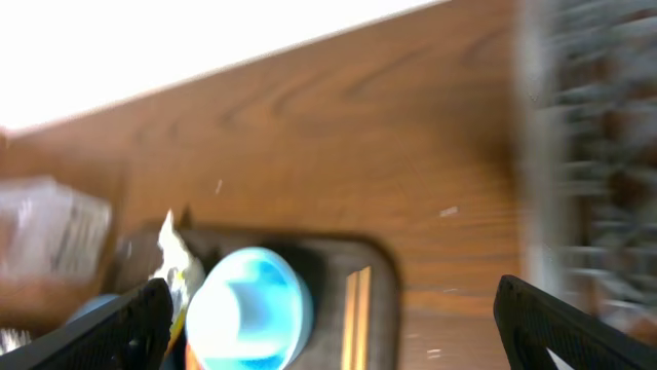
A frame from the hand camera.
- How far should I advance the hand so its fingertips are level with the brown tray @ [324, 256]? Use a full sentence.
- The forward distance from the fingertips along the approach axis to the brown tray @ [324, 256] is 20.6 cm.
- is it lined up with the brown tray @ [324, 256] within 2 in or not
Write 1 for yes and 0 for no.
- 0
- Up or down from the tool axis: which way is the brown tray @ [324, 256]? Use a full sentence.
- For pointing at the brown tray @ [324, 256], the required vertical shift in gripper coordinates is down.
